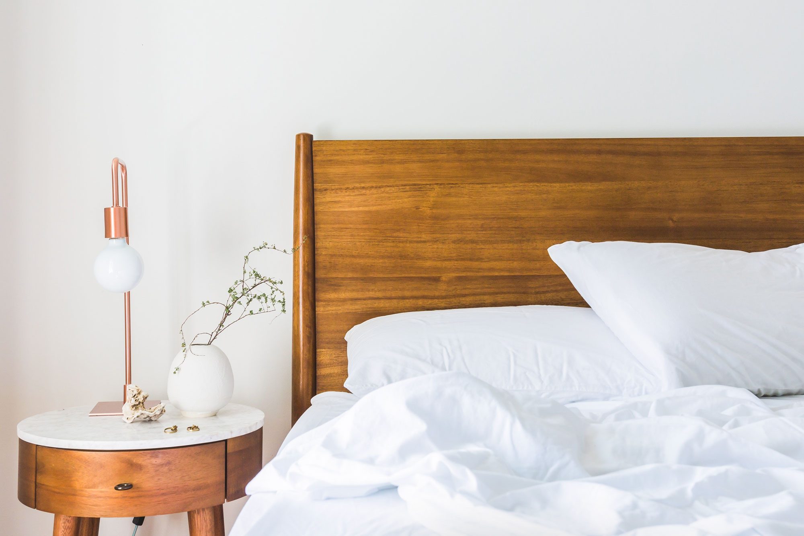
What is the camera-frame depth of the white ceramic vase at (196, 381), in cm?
130.4
